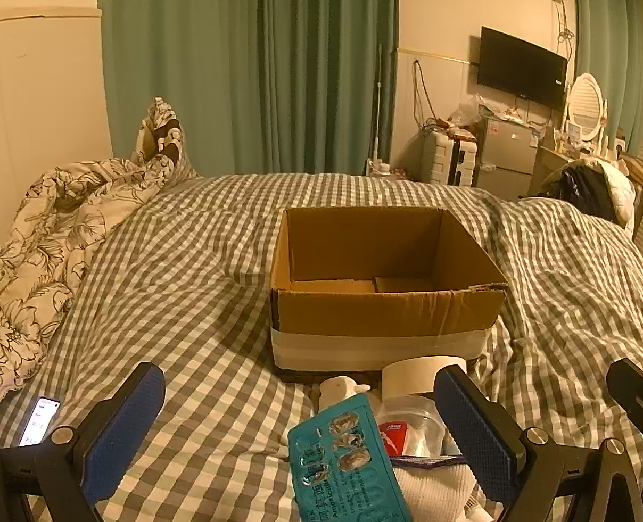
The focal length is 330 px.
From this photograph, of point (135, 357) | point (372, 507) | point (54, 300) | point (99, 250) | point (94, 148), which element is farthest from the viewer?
point (94, 148)

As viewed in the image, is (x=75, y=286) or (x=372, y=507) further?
(x=75, y=286)

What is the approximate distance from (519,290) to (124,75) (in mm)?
1112

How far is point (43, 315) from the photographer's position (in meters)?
0.319

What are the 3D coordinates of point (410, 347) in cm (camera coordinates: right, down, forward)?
(8.2, 7.8, 28.4)

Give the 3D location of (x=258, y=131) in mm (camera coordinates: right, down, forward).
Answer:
(-441, -933, 2192)

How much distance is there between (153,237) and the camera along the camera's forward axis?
427mm

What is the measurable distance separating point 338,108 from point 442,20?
1.045 metres

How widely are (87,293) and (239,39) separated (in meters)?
1.848

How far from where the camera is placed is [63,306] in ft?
1.161

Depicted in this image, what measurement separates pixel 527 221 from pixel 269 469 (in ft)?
1.908

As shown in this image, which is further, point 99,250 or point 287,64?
point 287,64

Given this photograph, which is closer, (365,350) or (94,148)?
(365,350)

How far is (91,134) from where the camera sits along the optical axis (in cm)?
62.3

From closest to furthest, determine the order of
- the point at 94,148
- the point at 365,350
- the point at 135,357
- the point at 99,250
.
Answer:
the point at 135,357, the point at 365,350, the point at 99,250, the point at 94,148

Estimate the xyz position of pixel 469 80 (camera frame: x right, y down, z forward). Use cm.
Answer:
(105.7, -127.4, 188.0)

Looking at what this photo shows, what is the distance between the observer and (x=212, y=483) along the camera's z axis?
0.152 meters

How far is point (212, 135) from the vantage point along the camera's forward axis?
142.9 centimetres

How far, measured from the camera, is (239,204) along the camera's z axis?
621mm

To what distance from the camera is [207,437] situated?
0.586 ft

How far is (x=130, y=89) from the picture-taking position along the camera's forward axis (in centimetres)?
79.4

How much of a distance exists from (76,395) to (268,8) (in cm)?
245.9

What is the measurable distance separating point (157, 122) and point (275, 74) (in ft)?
5.902
